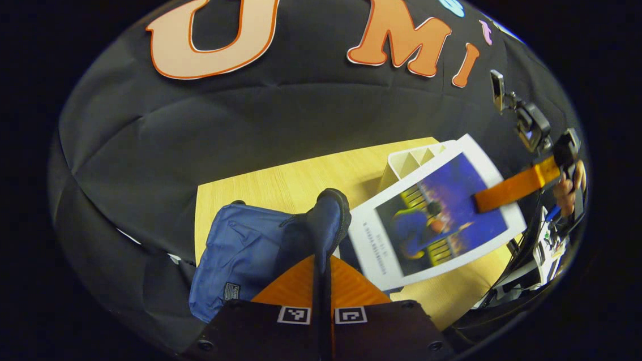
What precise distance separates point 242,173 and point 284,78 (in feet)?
1.341

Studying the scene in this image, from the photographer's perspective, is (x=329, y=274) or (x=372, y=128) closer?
(x=329, y=274)

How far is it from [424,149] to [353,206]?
29.3 centimetres

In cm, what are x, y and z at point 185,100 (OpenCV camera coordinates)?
(-31.8, -22.0, 30.0)

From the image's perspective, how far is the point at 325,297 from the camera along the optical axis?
80mm

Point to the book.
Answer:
(437, 212)

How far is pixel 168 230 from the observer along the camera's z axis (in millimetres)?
456

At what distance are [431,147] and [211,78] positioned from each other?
2.053ft

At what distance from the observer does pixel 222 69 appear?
0.906 feet

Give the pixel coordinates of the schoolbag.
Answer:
(249, 248)

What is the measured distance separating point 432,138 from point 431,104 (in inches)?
12.47

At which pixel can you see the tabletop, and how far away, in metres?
(273,184), 0.594 metres

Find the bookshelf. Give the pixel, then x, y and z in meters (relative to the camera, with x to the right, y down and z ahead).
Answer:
[414, 161], at (0.248, -0.058, 0.432)

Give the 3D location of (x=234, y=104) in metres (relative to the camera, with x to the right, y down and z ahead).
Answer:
(-0.210, -0.213, 0.371)

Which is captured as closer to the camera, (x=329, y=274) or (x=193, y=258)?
(x=329, y=274)

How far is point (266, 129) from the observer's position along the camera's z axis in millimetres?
484

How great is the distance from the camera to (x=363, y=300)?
0.245ft

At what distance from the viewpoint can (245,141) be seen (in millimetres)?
491

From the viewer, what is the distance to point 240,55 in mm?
260

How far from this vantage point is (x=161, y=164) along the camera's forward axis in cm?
38.3

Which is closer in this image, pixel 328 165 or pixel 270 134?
pixel 270 134
